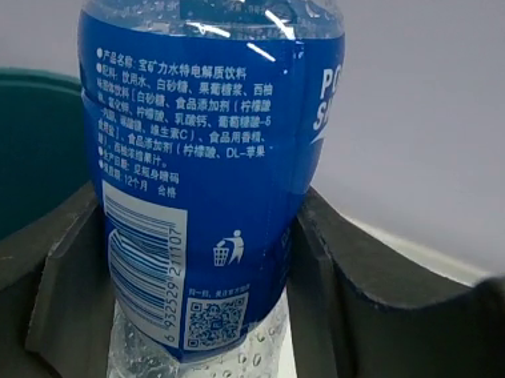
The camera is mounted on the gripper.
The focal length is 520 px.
Distance from the fingertips to the bottle at x=203, y=137: 54 mm.
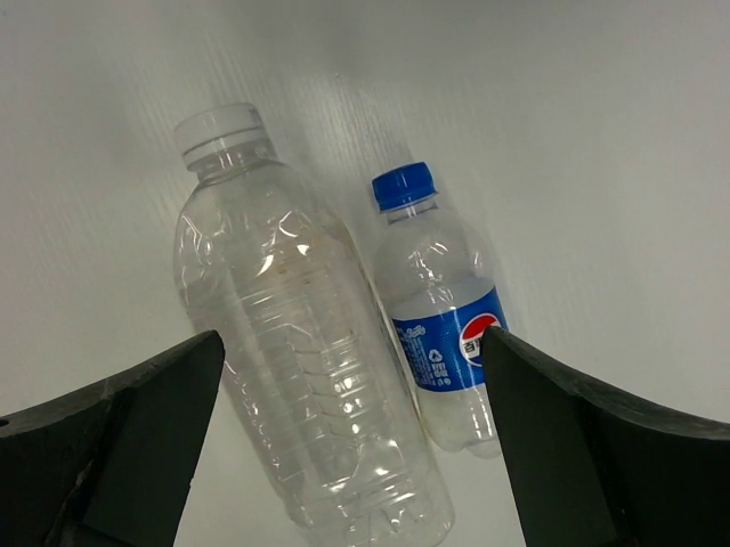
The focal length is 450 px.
Distance from the fingertips to the blue-capped bottle at x=439, y=331: 80 mm.
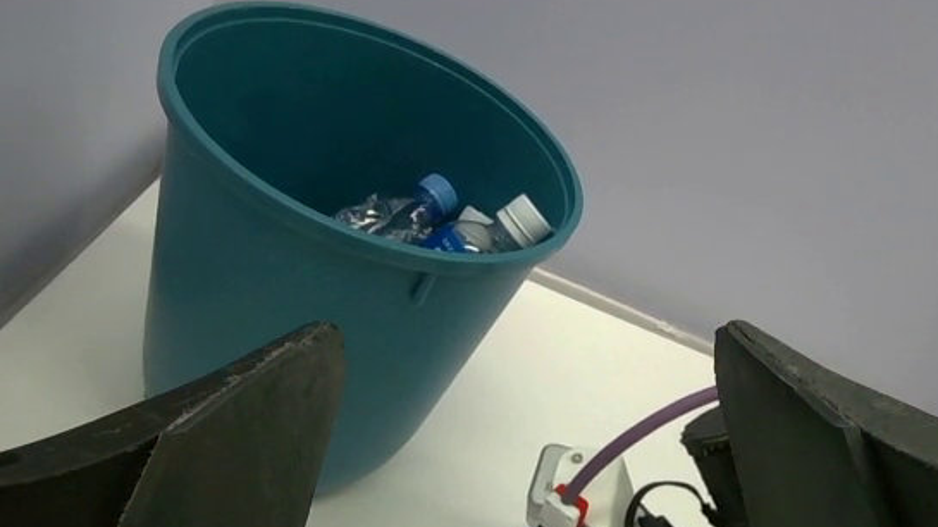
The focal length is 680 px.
Distance from the fingertips to the bottles at x=439, y=205: 356 mm.
